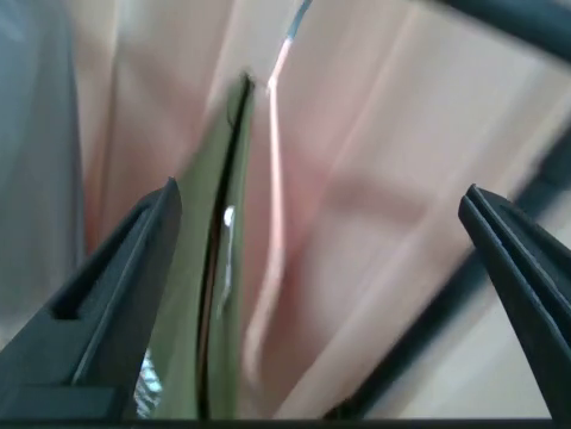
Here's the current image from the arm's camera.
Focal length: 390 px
When pixel 518,84 and pixel 355,255 are compared by camera distance, the farther is pixel 355,255.
Pixel 89,162 appears at a camera distance of fifty-four centimetres.
A string stretched from pixel 355,255 to pixel 518,84 would measure twenty-six centimetres.
From the lens, pixel 287,263 is about fifty-four centimetres away.
The range from the camera to pixel 509,360 is fifty-four centimetres.
The z-distance from the camera to pixel 88,78 is forty-seven centimetres.
Relative to the camera, pixel 303,263 sits at a depth of fifty-four centimetres.
